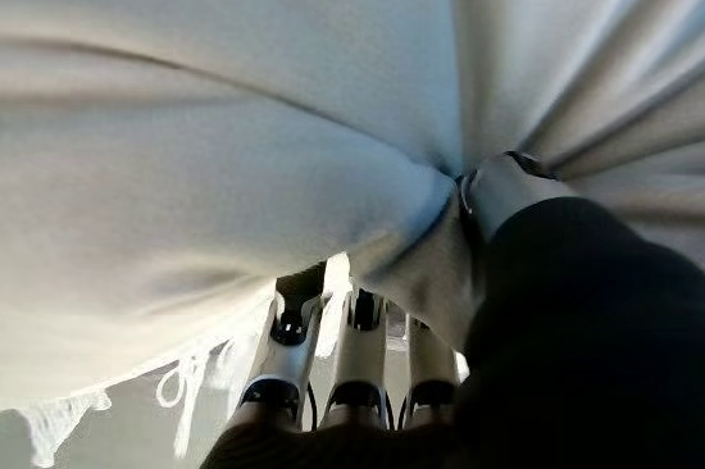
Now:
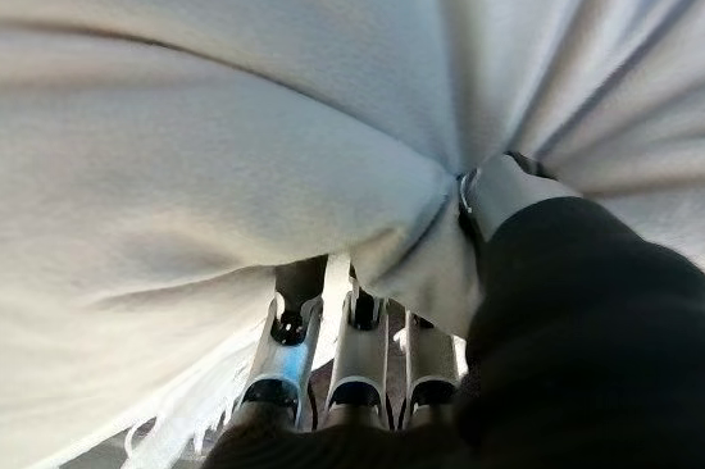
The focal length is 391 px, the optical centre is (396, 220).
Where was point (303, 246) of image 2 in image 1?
moved
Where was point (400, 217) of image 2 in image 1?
moved
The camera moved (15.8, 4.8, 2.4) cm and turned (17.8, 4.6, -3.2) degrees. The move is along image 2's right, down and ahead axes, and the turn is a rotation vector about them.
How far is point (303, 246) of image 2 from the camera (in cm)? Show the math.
In image 1: it moved, so can't triangulate
Depth ≈ 8.7 cm
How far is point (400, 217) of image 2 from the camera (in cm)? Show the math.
In image 1: it moved, so can't triangulate
Depth ≈ 8.5 cm
